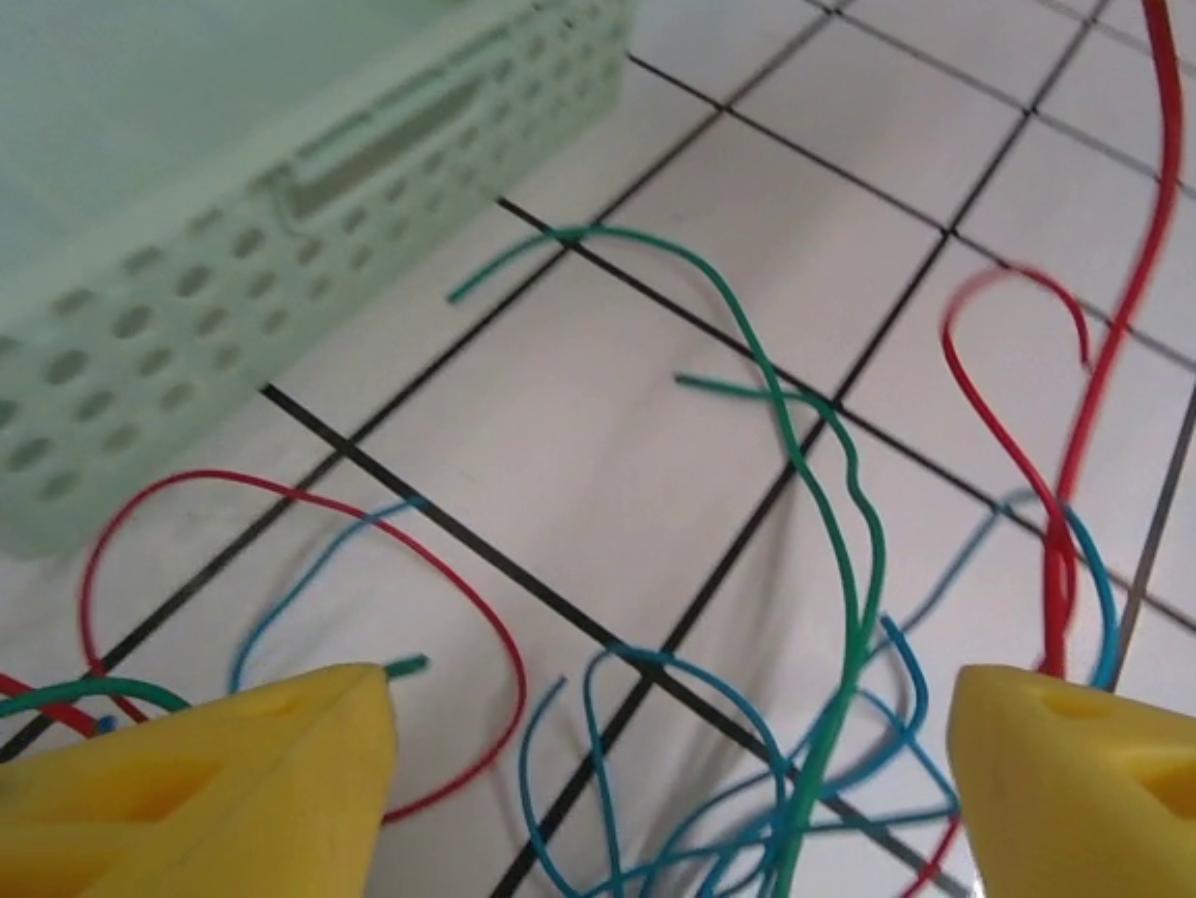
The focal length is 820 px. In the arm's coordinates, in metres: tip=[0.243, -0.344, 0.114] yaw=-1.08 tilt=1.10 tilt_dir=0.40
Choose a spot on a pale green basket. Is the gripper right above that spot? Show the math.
Pale green basket: at (264, 98)
Where the gripper would land: (587, 842)
Gap right in the image ~ -0.126 m
Gap up in the image ~ 0.226 m
Image right, in the arm's axes = (cos(yaw), sin(yaw)) = (cos(-1.08), sin(-1.08)) = (0.471, -0.882)
Image up, in the arm's axes = (-sin(yaw), cos(yaw)) = (0.882, 0.471)
Move = gap right * image right + gap up * image up = -0.126 * (0.471, -0.882) + 0.226 * (0.882, 0.471) = (0.140, 0.218) m
Goal = tip + move = (0.243, -0.344) + (0.140, 0.218) = (0.383, -0.126) m
Distance to move = sqrt(0.140**2 + 0.218**2) = 0.259 m
Lined up (within 0.02 m)? 0.259 >= 0.02, so no
